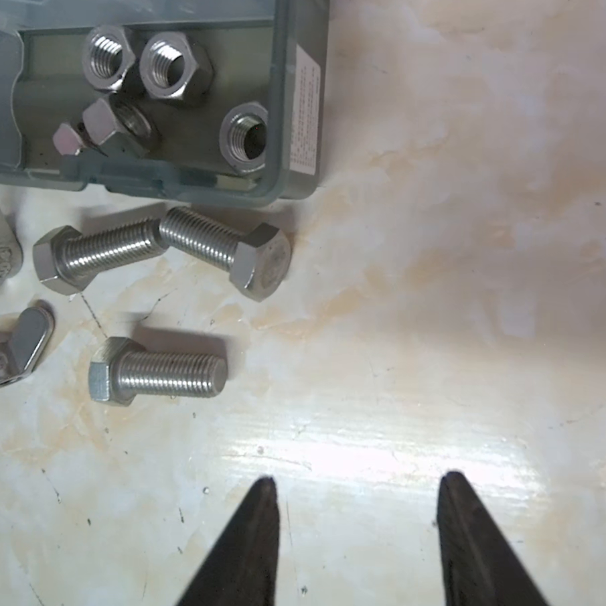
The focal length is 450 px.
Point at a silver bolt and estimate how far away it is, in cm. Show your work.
Location: (127, 369)
Opposite edges: (90, 367), (224, 384)
Apparent span = sqrt((224 - 90)**2 + (384 - 367)**2) = 135 px
True span ~ 5.2 cm
Distance = focal length * true span / apparent span = 450 * 5.2 / 135 = 17.3 cm
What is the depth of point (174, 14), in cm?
17.6
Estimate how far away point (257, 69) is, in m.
0.177
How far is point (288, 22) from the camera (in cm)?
12.6
